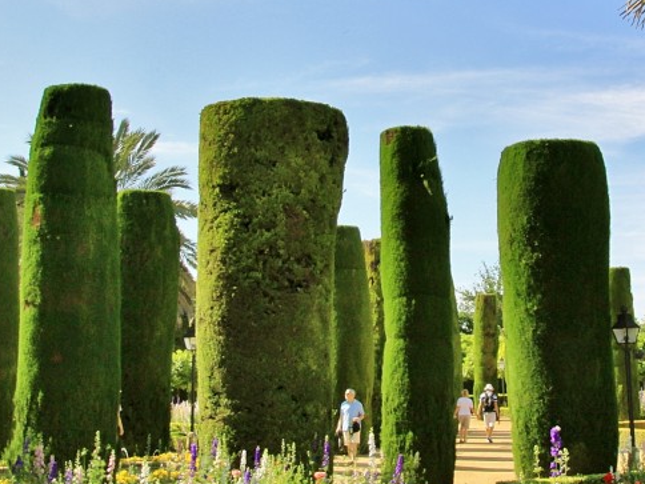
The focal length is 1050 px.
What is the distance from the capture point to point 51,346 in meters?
14.7

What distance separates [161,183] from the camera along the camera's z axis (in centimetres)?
4020

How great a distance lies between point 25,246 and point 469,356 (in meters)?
30.5

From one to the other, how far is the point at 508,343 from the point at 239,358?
4609mm

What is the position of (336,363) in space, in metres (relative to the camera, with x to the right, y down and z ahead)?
(0.29, 2.29, 20.20)

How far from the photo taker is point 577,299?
44.6 feet

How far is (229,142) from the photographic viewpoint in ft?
36.8

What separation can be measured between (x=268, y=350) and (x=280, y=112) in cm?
251

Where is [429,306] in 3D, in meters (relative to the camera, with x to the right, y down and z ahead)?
(1.48, 0.88, 14.47)

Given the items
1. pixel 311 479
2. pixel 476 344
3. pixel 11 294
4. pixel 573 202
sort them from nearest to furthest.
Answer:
pixel 311 479
pixel 573 202
pixel 11 294
pixel 476 344

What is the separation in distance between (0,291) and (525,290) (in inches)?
381

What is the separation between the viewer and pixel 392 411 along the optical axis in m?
14.1

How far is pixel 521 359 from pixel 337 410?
837cm

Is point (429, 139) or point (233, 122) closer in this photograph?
point (233, 122)

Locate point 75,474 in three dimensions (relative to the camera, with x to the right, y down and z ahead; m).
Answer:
(-2.16, 2.04, 9.71)

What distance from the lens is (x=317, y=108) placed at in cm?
1149

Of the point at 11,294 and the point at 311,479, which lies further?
the point at 11,294

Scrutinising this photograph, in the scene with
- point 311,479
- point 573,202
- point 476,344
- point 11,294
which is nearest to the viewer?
point 311,479

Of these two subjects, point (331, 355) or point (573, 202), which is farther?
point (573, 202)

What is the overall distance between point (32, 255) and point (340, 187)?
5560mm

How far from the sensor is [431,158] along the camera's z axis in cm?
1492

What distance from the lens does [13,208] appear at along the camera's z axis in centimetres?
1981

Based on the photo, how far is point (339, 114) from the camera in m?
11.7
